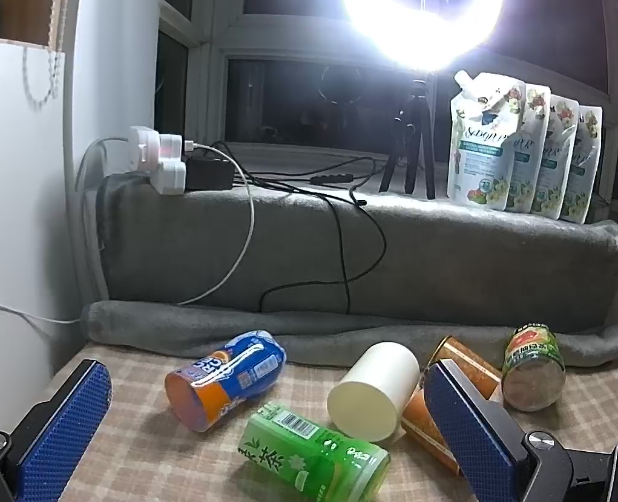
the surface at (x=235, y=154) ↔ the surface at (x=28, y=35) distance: 32in
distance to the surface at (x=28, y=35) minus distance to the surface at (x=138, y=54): -9in
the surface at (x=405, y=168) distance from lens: 21in
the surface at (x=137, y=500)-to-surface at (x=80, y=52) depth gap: 6in
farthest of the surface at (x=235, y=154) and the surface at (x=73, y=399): the surface at (x=235, y=154)
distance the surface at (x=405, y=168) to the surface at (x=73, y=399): 20in
